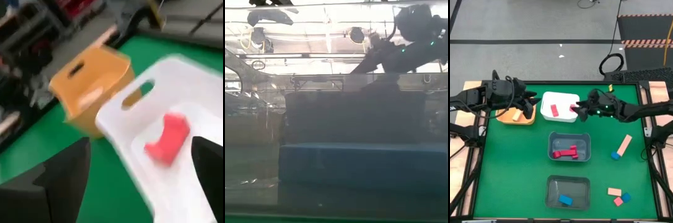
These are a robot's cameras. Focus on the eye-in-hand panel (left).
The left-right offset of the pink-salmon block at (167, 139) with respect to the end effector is 5.1 cm right.
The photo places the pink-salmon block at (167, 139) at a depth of 26.8 cm.
